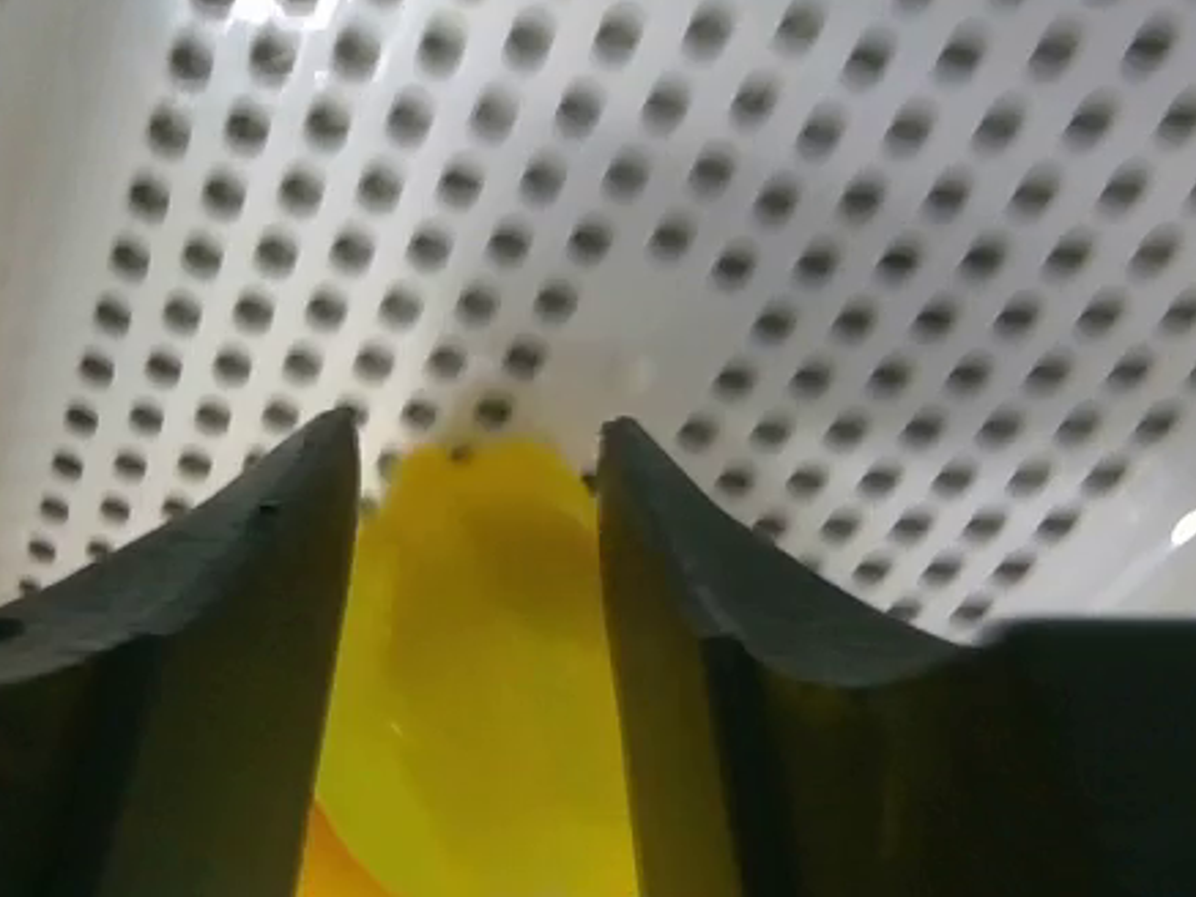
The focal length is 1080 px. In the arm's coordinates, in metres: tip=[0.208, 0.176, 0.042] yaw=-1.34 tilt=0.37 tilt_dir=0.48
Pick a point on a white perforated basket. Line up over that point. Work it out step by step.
White perforated basket: pixel (814, 64)
Spot straight below the gripper: (497, 335)
Gap right in the picture ≈ 0.044 m
Gap up in the picture ≈ 0.046 m
Picture right, in the arm's axes = (cos(yaw), sin(yaw)) = (cos(-1.34), sin(-1.34)) = (0.229, -0.973)
Picture up, in the arm's axes = (-sin(yaw), cos(yaw)) = (0.973, 0.229)
Move = gap right × picture right + gap up × picture up = 0.044 × (0.229, -0.973) + 0.046 × (0.973, 0.229) = (0.055, -0.032) m
New position = tip + move = (0.208, 0.176) + (0.055, -0.032) = (0.263, 0.144) m
Length of the move = √(0.055² + (-0.032)²) = 0.064 m
Lined up before moving (within 0.02 m)? 0.064 ≥ 0.02, so no
